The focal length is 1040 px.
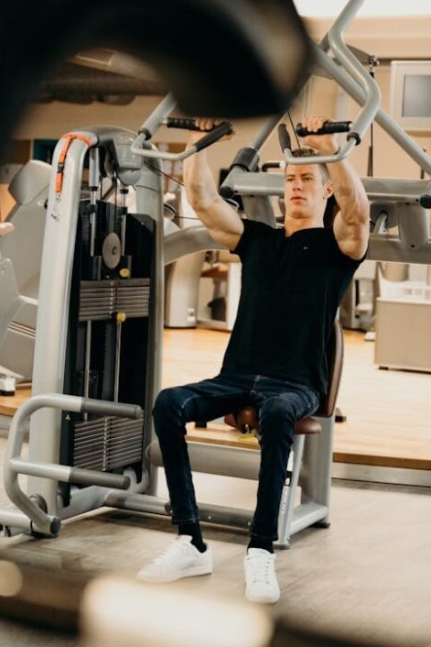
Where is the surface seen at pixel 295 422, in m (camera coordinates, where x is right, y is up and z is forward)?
(0.20, -0.25, 2.65)

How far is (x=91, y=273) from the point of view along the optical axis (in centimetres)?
298

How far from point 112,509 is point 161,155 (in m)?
1.60

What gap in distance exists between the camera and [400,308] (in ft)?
20.4

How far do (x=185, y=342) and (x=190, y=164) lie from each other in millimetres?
4447

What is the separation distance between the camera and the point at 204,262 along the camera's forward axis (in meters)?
8.75

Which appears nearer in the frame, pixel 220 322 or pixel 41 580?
pixel 41 580

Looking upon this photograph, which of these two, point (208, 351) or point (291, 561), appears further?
point (208, 351)

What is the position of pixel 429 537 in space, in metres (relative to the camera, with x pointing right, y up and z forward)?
(0.64, -0.64, 3.08)

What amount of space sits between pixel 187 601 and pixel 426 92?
205 inches

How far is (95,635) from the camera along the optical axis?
0.27 metres

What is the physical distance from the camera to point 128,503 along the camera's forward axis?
3171 millimetres

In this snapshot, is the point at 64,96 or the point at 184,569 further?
the point at 184,569

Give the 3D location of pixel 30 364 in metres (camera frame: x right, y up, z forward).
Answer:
(-0.89, -0.20, 5.01)

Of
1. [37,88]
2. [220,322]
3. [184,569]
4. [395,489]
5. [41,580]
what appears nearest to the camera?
[37,88]

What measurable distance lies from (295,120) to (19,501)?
2576mm

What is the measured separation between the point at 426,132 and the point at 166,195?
203 cm

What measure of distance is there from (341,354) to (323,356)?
168 mm

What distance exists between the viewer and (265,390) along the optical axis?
2.75m

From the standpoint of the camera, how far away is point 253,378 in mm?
2798

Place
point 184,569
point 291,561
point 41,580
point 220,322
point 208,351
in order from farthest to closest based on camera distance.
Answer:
point 220,322, point 208,351, point 291,561, point 184,569, point 41,580

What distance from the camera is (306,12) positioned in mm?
289

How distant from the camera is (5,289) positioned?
4883 mm
